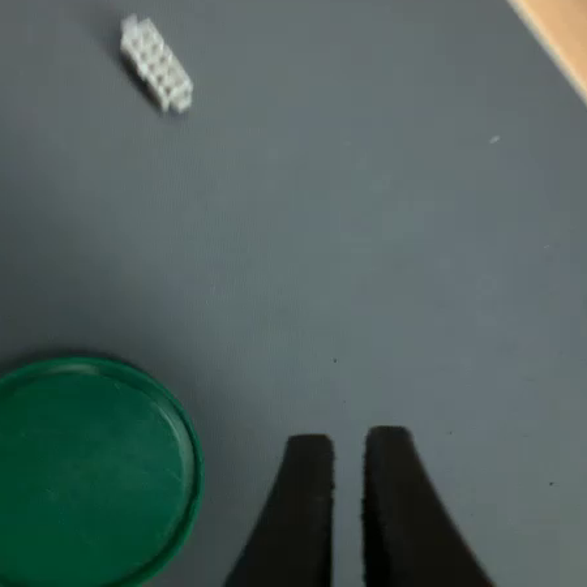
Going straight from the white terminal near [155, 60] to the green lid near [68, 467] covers 14.0 centimetres.
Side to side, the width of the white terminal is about 1.4 centimetres.
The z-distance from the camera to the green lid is 26.9 centimetres.
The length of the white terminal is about 3.5 centimetres.
